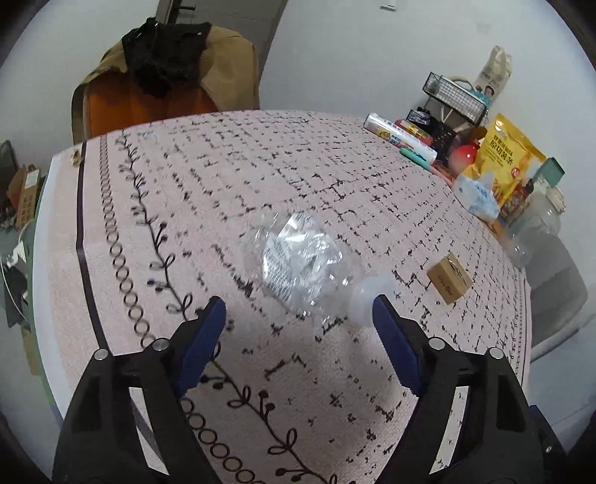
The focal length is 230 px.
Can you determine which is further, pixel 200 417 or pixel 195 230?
pixel 195 230

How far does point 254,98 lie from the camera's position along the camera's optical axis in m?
0.542

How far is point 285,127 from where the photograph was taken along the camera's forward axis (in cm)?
35.8

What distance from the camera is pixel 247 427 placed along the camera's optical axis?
93 millimetres

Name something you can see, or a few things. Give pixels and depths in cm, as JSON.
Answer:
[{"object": "small box", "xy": [449, 279], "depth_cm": 19.6}, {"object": "crushed plastic bottle", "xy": [301, 260], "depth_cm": 16.9}, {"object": "counter", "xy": [335, 372], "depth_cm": 13.1}]

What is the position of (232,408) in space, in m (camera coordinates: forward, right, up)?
(0.098, -0.036, -0.095)

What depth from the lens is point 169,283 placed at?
13.5 centimetres

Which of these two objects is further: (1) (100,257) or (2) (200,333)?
(1) (100,257)

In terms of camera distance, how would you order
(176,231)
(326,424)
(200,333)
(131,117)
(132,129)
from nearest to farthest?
(200,333) → (326,424) → (176,231) → (132,129) → (131,117)

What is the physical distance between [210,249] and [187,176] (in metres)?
0.095

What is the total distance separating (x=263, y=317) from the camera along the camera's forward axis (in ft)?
0.469

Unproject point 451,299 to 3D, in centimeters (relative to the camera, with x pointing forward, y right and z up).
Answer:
(19.8, 16.4, -6.5)

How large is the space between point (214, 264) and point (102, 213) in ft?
0.385

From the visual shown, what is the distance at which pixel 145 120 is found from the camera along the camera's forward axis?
48.7 centimetres

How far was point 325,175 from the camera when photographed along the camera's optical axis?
0.926ft

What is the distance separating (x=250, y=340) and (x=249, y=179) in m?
0.163

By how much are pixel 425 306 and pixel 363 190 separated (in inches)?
6.71

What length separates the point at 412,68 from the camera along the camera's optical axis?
0.731 m
